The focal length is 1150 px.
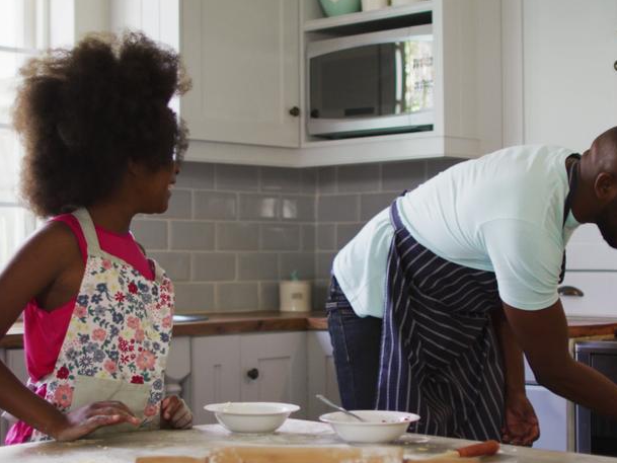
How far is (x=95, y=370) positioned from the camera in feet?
5.94

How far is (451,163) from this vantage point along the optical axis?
383 cm

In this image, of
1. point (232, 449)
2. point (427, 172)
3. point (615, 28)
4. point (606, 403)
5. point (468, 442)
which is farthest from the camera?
point (427, 172)

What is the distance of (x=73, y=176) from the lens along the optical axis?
6.17ft

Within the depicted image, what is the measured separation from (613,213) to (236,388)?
1.60m

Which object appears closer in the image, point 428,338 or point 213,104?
point 428,338

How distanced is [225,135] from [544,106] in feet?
3.30

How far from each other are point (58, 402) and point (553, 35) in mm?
2194

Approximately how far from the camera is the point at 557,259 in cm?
200

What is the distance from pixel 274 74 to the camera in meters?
3.86

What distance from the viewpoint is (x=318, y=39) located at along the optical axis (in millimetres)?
3988

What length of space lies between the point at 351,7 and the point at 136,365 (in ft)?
7.57

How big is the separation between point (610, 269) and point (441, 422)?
1217mm

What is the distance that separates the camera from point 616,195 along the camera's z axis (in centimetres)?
206

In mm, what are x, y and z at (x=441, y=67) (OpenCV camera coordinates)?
(409, -505, 3526)

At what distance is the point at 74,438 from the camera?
1686 millimetres

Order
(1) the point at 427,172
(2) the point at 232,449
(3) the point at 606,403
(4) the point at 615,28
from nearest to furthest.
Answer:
(2) the point at 232,449 → (3) the point at 606,403 → (4) the point at 615,28 → (1) the point at 427,172

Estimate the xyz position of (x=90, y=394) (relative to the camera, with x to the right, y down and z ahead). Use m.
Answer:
(-0.34, 0.26, 1.80)

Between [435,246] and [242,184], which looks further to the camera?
[242,184]

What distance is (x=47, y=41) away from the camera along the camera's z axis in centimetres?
388

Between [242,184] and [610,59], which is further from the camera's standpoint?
[242,184]

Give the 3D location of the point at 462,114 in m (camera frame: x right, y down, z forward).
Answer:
(0.48, -0.36, 3.57)

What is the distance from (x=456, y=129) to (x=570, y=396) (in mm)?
1542
